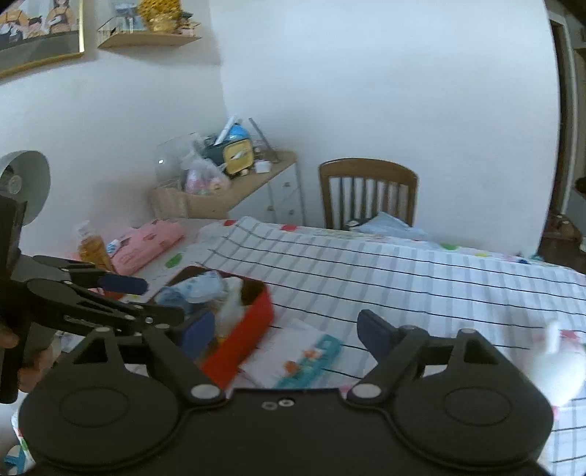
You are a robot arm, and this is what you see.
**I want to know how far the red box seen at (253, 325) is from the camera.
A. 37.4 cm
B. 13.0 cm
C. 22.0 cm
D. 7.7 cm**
A.

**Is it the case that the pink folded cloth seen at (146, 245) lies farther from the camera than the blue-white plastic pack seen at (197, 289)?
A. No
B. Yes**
B.

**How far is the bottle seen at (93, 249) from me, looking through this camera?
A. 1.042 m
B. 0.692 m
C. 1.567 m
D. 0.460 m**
D.

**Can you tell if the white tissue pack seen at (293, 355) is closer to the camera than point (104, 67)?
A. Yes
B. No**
A.

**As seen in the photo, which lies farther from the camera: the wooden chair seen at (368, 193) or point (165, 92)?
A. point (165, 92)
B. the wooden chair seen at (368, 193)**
B.

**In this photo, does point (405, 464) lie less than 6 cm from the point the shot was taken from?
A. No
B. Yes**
B.

